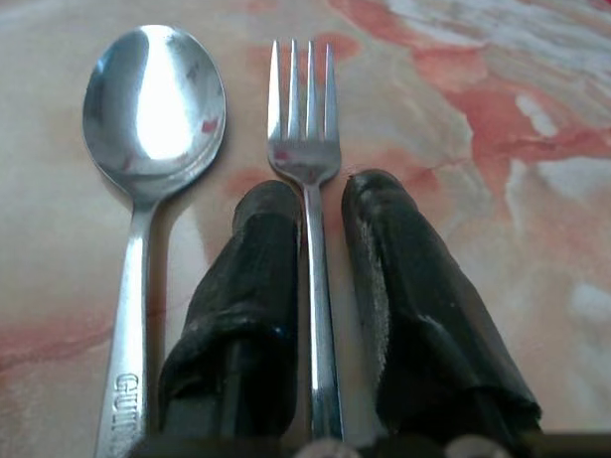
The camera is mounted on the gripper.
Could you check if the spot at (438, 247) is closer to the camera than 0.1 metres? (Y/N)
Y.

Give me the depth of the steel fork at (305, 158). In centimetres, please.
The camera is separated from the steel fork at (305, 158) by 11.8 centimetres.

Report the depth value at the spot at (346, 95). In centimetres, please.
Looking through the camera, the spot at (346, 95) is about 14.9 centimetres away.

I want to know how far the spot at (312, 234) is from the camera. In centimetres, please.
The distance from the camera to the spot at (312, 234) is 9.7 centimetres.

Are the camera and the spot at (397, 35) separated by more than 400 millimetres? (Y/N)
N.

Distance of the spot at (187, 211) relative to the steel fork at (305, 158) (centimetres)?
Going straight from the steel fork at (305, 158) to the spot at (187, 211) covers 3.7 centimetres.

